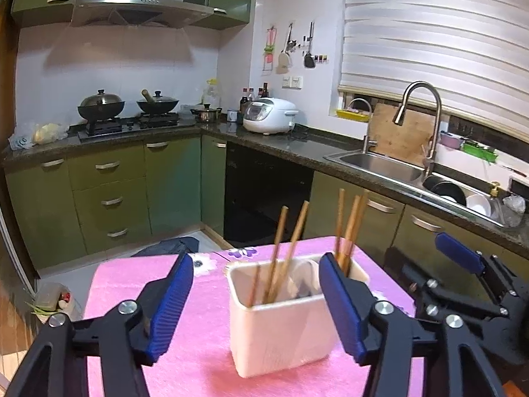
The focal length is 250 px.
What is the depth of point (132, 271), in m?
0.44
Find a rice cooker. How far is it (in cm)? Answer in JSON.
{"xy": [268, 115], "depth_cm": 139.1}
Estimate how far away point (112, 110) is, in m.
1.32
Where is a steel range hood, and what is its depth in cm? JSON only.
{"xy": [140, 1], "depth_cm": 107.0}
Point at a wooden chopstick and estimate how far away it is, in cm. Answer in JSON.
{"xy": [273, 264], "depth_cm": 26.7}
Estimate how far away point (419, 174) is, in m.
1.02
